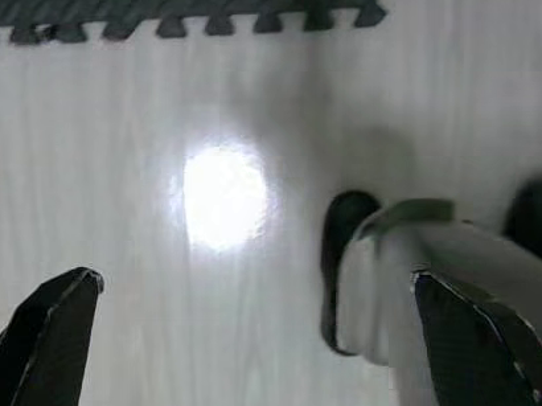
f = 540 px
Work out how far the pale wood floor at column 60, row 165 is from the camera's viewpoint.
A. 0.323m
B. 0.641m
B
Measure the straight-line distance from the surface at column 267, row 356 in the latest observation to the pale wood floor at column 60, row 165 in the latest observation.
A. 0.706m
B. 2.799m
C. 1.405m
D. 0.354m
D
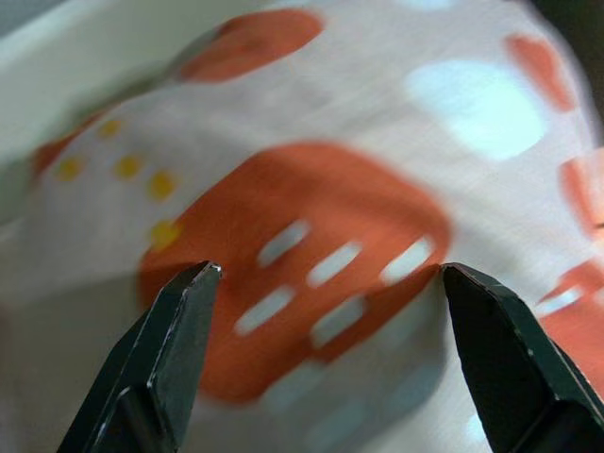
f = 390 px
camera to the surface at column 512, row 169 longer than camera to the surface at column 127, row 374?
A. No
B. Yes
B
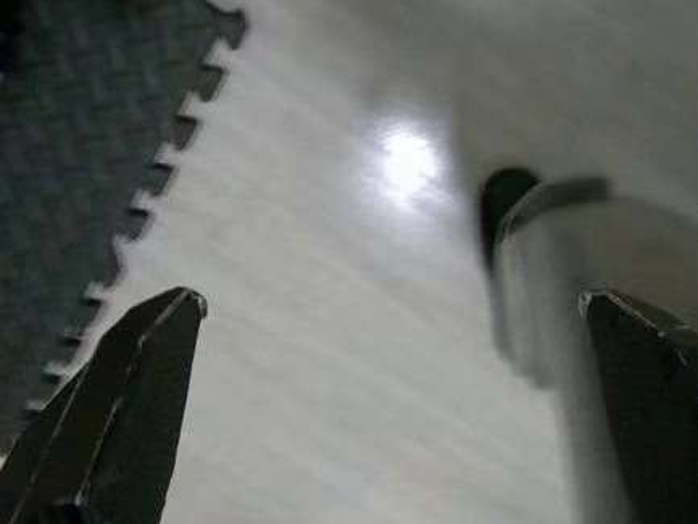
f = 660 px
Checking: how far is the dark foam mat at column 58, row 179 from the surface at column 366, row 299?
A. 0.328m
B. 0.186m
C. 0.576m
A
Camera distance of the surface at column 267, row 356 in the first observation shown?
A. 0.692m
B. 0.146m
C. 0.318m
A
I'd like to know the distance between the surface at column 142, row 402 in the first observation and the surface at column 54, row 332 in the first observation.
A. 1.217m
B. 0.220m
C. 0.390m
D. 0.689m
D
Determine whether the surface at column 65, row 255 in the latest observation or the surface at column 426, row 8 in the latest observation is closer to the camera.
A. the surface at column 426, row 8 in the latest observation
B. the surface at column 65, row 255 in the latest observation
A
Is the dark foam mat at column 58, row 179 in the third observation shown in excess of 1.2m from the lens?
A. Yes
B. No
B
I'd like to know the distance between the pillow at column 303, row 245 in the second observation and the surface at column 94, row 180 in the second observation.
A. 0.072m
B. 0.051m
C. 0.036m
A
